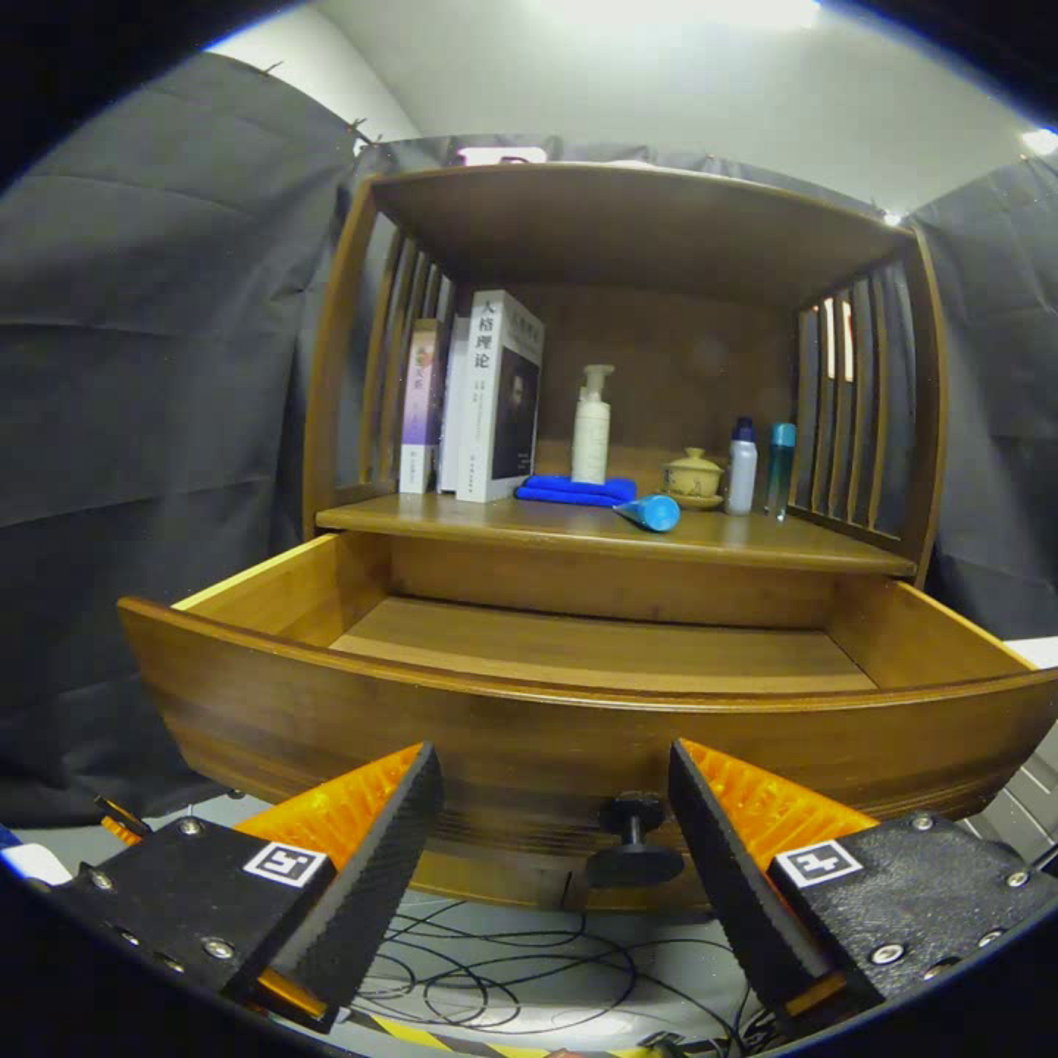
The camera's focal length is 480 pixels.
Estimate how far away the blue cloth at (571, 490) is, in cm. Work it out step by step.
Actual size ≈ 13.4 cm
Edge pixels: (518, 489), (635, 493)
Apparent size = √((635 - 518)² + (493 - 489)²) = 117 px
Depth = focal length · actual size / apparent size = 480 · 13.4 / 117 = 55.0 cm
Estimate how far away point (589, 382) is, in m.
0.563
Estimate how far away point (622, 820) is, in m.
0.150
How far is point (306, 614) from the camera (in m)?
0.321
